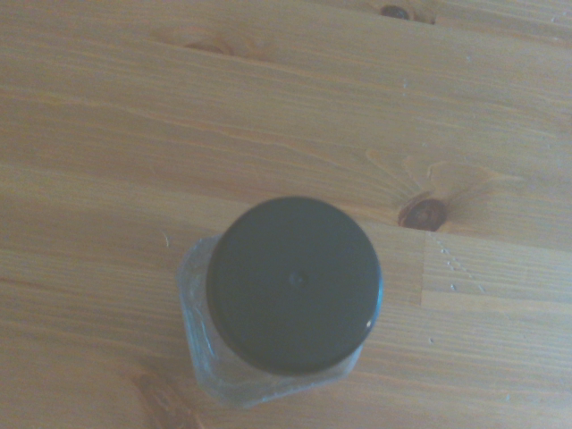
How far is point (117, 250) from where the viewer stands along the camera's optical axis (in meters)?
0.309

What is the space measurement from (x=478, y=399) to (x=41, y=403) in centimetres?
24.0

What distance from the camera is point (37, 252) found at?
30.5 cm

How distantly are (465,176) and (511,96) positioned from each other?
6.5 cm

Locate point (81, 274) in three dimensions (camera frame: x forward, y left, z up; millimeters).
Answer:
(304, 113, -30)

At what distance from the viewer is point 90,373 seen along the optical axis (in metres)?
0.293

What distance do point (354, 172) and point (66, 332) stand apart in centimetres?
18.9

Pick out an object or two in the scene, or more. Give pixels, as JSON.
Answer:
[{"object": "dark cap", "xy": [293, 281]}]

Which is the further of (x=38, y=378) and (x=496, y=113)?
(x=496, y=113)

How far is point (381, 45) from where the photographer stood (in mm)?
355

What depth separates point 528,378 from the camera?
1.039 feet

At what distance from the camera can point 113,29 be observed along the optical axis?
1.112 feet

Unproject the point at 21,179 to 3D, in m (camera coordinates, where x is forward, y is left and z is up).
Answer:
(0.313, 0.150, 0.024)

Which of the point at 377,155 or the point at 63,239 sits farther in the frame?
the point at 377,155

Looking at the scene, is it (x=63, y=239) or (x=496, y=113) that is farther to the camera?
(x=496, y=113)

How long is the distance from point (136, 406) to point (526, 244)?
0.247 m

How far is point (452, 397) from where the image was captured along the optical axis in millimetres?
310

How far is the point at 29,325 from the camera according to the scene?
0.970ft
